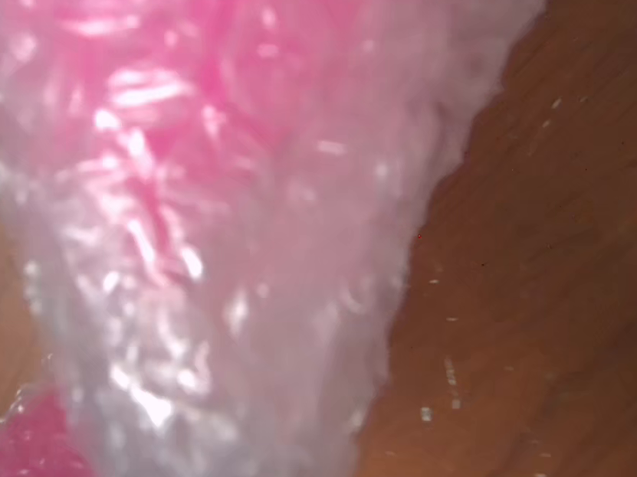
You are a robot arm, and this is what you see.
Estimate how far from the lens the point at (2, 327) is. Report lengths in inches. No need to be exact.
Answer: 8 in.
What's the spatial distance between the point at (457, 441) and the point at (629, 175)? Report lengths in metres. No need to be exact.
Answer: 0.11 m.
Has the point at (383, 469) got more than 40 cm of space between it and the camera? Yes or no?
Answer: No.
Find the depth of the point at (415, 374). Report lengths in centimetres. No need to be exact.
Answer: 22 cm.
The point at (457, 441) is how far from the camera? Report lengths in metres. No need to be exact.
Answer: 0.22 m.
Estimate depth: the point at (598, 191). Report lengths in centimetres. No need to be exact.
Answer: 21 cm.
